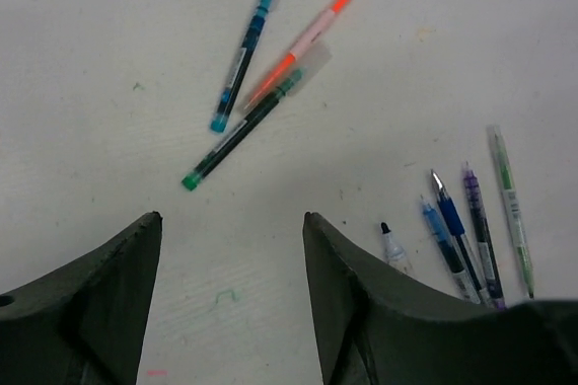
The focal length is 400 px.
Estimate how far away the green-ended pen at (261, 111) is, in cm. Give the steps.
Actual span ≈ 13.9 cm
Endpoints: (186, 187), (325, 48)
Apparent span = √((325 - 186)² + (187 - 48)²) = 197 px
Depth = focal length × actual span / apparent span = 400 × 13.9 / 197 = 28.2 cm
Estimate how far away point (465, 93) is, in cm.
32.5
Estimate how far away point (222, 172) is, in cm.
26.3
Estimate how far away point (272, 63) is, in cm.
27.9
